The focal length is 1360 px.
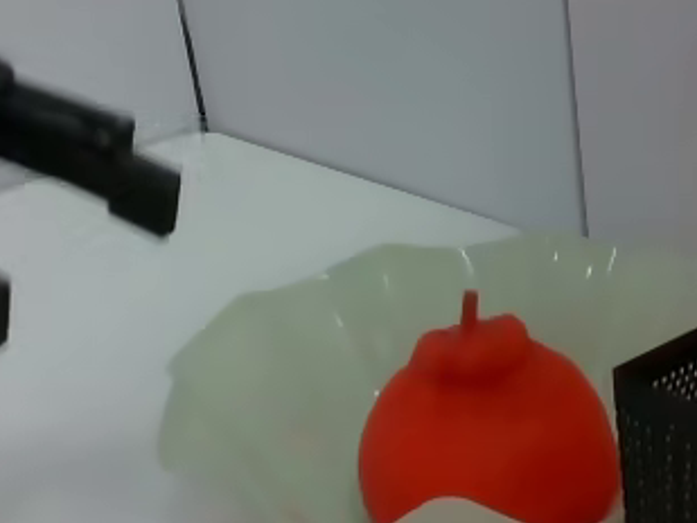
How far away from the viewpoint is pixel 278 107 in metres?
0.905

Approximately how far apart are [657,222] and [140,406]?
0.253 metres

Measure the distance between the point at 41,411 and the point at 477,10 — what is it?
0.963ft

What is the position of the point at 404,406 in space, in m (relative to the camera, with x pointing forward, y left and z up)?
(0.459, -0.019, -0.049)

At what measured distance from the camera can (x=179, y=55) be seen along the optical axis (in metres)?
0.979

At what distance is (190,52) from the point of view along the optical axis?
0.981 m

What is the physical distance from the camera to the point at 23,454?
582 millimetres

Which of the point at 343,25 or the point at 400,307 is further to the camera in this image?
the point at 343,25

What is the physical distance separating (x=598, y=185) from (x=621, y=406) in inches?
13.35

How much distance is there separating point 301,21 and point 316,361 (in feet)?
1.148

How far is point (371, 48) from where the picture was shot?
788mm

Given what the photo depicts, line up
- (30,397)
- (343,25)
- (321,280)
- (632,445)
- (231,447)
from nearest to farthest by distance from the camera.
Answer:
1. (632,445)
2. (231,447)
3. (321,280)
4. (30,397)
5. (343,25)

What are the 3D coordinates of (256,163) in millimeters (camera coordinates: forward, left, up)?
(909, 62, 66)

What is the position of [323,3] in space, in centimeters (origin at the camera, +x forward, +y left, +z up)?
(81.2, 1.5, 15.5)

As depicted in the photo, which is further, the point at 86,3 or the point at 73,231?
the point at 86,3

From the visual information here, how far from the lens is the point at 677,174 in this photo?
61.9cm

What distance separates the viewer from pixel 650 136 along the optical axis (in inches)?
24.59

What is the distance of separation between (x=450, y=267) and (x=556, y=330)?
5.2cm

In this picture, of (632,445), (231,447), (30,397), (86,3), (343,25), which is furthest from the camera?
(86,3)

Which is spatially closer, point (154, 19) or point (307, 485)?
point (307, 485)

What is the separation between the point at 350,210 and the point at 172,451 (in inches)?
14.13

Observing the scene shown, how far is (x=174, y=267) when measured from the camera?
757mm

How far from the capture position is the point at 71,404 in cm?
61.9
